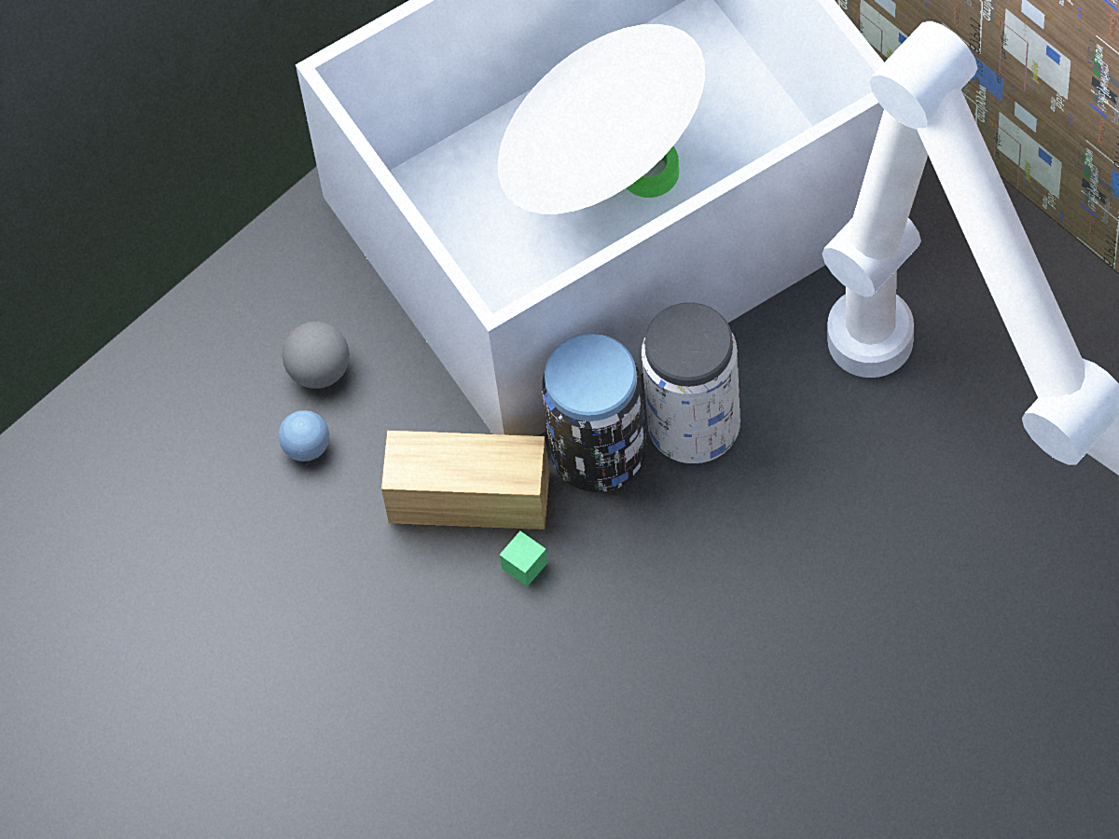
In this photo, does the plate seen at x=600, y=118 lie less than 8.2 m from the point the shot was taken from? Yes.
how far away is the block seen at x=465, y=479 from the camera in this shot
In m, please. Roughly 3.65 m.
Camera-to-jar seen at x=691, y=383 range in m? Roughly 3.59 m.
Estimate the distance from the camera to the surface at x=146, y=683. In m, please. Roughly 3.65 m.
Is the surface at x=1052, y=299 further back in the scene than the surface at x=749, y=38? No.
